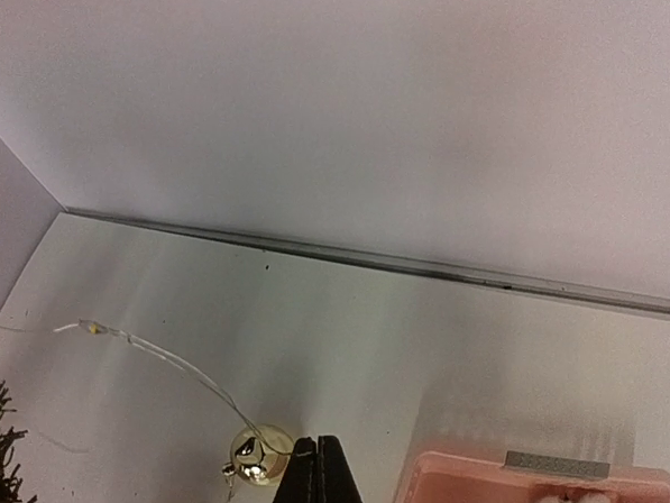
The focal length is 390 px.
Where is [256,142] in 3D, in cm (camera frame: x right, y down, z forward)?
(-7.1, -9.9, 33.6)

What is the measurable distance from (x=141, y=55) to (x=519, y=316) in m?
0.426

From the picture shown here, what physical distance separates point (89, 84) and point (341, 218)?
305mm

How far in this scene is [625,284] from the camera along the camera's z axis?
332 millimetres

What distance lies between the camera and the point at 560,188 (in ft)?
0.887

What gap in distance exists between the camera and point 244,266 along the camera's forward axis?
17.64 inches

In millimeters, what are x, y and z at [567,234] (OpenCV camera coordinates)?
(212, -16, 309)

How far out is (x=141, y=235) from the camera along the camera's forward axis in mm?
516

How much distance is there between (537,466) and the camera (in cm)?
20.7

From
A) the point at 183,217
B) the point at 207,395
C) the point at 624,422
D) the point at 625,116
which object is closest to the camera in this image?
the point at 625,116

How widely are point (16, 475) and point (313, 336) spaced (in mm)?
458

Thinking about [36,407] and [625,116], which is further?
[36,407]

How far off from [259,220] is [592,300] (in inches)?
15.24

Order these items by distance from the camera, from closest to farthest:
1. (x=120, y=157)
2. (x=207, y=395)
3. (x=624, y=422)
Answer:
1. (x=624, y=422)
2. (x=207, y=395)
3. (x=120, y=157)

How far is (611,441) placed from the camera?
0.262 meters

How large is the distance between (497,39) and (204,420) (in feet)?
1.333

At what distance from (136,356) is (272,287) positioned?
7.34 inches

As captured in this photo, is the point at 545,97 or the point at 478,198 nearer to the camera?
the point at 545,97

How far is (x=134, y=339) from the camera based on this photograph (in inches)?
16.51

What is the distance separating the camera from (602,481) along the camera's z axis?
0.194 meters

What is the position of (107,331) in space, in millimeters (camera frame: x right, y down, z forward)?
(-294, 103, 433)

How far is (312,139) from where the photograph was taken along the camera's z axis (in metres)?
0.316

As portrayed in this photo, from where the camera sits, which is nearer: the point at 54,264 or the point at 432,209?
the point at 432,209
